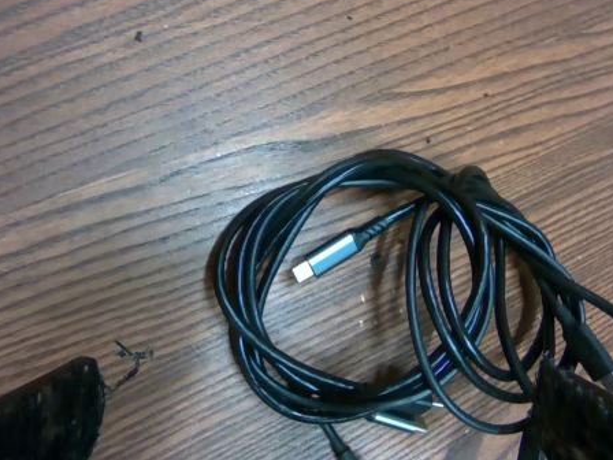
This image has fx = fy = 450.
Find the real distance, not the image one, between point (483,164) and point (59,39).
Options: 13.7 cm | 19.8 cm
19.8 cm
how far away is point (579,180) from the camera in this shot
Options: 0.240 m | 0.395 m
0.240 m
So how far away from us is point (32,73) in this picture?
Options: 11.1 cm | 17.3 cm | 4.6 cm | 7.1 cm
17.3 cm
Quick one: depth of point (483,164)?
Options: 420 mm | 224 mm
224 mm
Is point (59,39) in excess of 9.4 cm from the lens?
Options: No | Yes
Yes
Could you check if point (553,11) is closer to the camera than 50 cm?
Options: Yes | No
Yes
